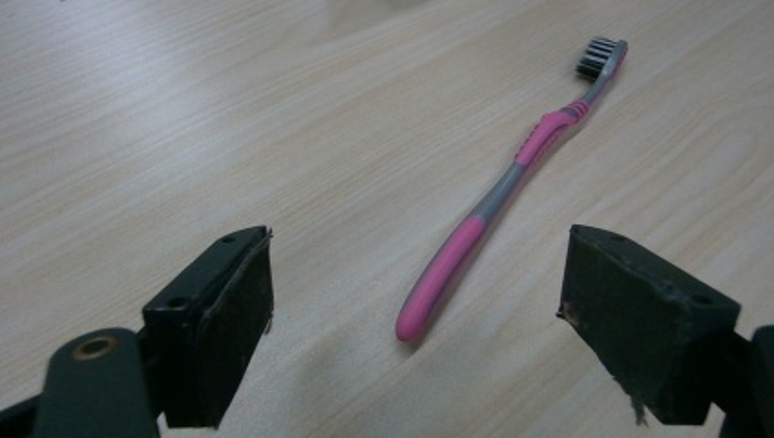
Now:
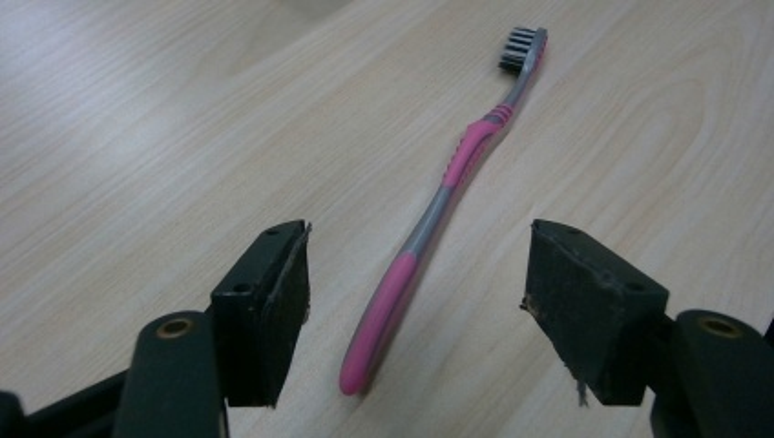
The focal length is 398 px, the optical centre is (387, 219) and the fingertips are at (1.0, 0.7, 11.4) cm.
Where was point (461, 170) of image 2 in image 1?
[534, 152]
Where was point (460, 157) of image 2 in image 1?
[535, 140]
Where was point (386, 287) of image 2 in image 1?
[452, 245]
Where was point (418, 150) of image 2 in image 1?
[490, 132]
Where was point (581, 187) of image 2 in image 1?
[652, 188]
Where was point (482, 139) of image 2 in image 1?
[557, 128]
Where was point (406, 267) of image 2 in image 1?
[474, 229]
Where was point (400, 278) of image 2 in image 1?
[467, 239]
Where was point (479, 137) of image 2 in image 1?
[554, 126]
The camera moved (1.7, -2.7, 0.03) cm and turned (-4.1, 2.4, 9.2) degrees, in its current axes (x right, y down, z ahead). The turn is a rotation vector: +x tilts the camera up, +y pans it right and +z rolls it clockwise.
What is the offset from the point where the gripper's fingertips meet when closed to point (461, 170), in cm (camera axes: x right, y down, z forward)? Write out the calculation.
Match in image 1: (534, 152)
Lens distortion: small
With the camera's turn undone = (534, 152) rotated by (4.1, -2.4, -9.2) degrees = (503, 102)
Shift in y = 102 - 170 = -68 px
Pixels from centre = 102 - 219 = -117 px
Depth = (focal length · move down - pixels from centre · move ahead) / shift = (398 · (-2.7) - (-117) · 0.03) / (-68) = (-1074.6 - (-3.51)) / (-68) = -1071.09 / (-68) = 15.8 cm
Right of the camera = (x - centre x) · depth / focal length = (461 - 387) · 15.8 / 398 = 2.9 cm
Down from the camera = (y - centre y) · depth / focal length = (170 - 219) · 15.8 / 398 = -1.9 cm
Offset = (right, down, depth) - fingertips = (2.9, -1.9, 15.8) - (1.0, 0.7, 11.4) = (1.9, -2.6, 4.4) cm
Would the fingertips close on that exact spot? no
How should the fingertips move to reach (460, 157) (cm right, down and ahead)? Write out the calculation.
Match in image 1: (535, 140)
Lens distortion: small
With the camera's turn undone = (535, 140) rotated by (4.1, -2.4, -9.2) degrees = (502, 90)
Shift in y = 90 - 157 = -67 px
Pixels from centre = 90 - 219 = -129 px
Depth = (focal length · move down - pixels from centre · move ahead) / shift = (398 · (-2.7) - (-129) · 0.03) / (-67) = (-1074.6 - (-3.87)) / (-67) = -1070.73 / (-67) = 16.0 cm
Right of the camera = (x - centre x) · depth / focal length = (460 - 387) · 16.0 / 398 = 2.9 cm
Down from the camera = (y - centre y) · depth / focal length = (157 - 219) · 16.0 / 398 = -2.5 cm
Offset = (right, down, depth) - fingertips = (2.9, -2.5, 16.0) - (1.0, 0.7, 11.4) = (1.9, -3.2, 4.6) cm
Would the fingertips close on that exact spot? no
